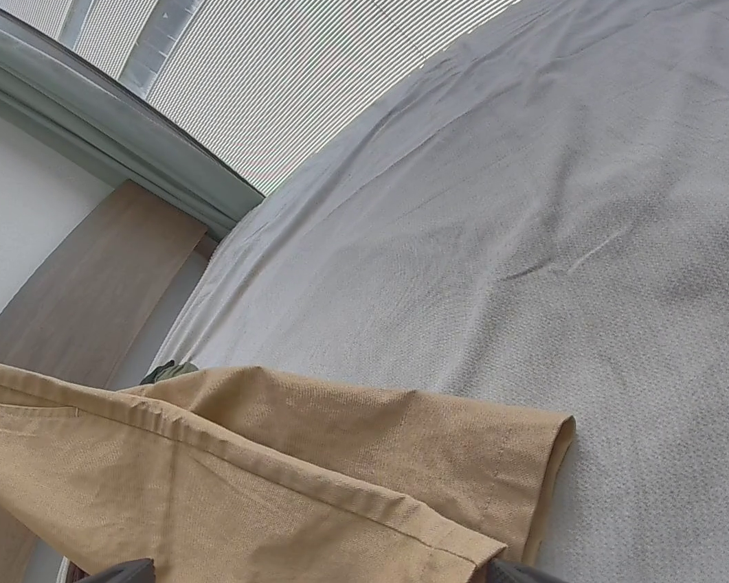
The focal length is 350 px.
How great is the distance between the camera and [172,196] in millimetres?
1275

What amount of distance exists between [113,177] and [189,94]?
44.6 centimetres

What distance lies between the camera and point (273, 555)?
120 mm

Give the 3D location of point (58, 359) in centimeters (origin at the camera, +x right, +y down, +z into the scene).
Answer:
(-85.6, 14.2, 77.4)

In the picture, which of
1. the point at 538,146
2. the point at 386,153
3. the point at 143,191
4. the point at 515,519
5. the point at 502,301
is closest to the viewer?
the point at 515,519

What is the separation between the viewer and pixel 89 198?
1151 millimetres

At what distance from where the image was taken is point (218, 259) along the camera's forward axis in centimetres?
115.5

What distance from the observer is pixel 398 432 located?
17.0cm

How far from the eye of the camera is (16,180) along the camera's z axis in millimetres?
950

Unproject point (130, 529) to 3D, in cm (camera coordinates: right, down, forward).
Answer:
(-13.1, 12.6, 14.1)

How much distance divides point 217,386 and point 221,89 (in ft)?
4.131

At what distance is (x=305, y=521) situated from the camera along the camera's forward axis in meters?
0.123

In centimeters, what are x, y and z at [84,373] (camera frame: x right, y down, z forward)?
(-79.4, 19.2, 81.1)

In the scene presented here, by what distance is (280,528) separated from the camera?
4.90 inches

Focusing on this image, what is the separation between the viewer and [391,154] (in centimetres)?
52.0

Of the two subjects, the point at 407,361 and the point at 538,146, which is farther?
the point at 538,146

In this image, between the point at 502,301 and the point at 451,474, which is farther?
the point at 502,301

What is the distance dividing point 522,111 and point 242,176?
47.50 inches

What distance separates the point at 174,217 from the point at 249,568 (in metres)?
1.433

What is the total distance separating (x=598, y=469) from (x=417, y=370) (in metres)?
0.118

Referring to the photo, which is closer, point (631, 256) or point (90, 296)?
point (631, 256)

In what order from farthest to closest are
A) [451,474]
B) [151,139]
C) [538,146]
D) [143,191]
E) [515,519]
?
[143,191], [151,139], [538,146], [451,474], [515,519]

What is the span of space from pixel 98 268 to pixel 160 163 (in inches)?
17.46
